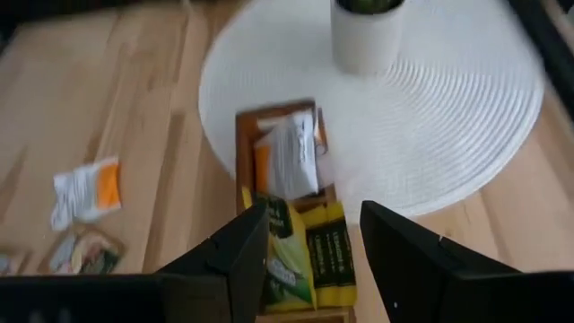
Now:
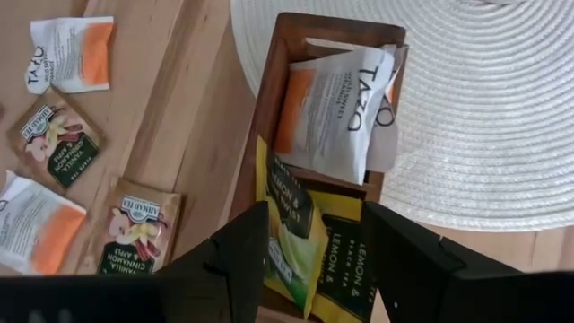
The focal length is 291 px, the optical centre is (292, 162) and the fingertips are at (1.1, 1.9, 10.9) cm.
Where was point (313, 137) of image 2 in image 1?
[280, 179]
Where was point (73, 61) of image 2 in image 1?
[90, 196]
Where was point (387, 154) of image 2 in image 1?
[329, 171]
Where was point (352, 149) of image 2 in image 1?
[304, 172]
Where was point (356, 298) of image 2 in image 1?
[343, 272]
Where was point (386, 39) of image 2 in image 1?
[303, 105]
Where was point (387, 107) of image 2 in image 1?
[319, 143]
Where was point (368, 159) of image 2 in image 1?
[318, 177]
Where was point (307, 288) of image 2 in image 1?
[307, 280]
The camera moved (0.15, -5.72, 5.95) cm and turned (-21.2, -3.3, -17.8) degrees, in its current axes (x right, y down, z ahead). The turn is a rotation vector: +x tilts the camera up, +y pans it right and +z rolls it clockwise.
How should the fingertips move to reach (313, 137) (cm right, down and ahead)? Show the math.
Match in image 1: (280, 179)
Lens distortion: small
With the camera's turn undone = (280, 179) rotated by (21.2, 3.3, 17.8) degrees = (309, 68)
Shift in y = 68 − 137 = -69 px
Pixels from centre = 68 − 162 = -94 px
Depth = (focal length × move down − pixels from centre × move ahead) ÷ shift = (291 × (-5.72) − (-94) × 5.95) ÷ (-69) = (-1664.52 − (-559.3)) ÷ (-69) = -1105.22 ÷ (-69) = 16.0 cm
Right of the camera = (x − centre x) × depth ÷ focal length = (313 − 292) × 16.0 ÷ 291 = 1.2 cm
Down from the camera = (y − centre y) × depth ÷ focal length = (137 − 162) × 16.0 ÷ 291 = -1.4 cm
Offset = (right, down, depth) − fingertips = (1.2, -1.4, 16.0) − (1.1, 1.9, 10.9) = (0.1, -3.3, 5.1) cm
Between the fingers? no
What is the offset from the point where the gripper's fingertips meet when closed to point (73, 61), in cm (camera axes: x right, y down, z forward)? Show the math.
Match in image 1: (90, 196)
Lens distortion: small
With the camera's turn undone = (90, 196) rotated by (21.2, 3.3, 17.8) degrees = (118, 25)
Shift in x = 118 − 73 = 45 px
Pixels from centre = 118 − 292 = -174 px
Depth = (focal length × move right − pixels from centre × move ahead) ÷ shift = (291 × 0.15 − (-174) × 5.95) ÷ 45 = (43.65 − (-1035.3)) ÷ 45 = 1078.95 ÷ 45 = 24.0 cm
Right of the camera ≈ -18.3 cm
Down from the camera ≈ -8.5 cm
Offset = (right, down, depth) − fingertips = (-18.3, -8.5, 24.0) − (1.1, 1.9, 10.9) = (-19.4, -10.4, 13.1) cm
Between the fingers? no
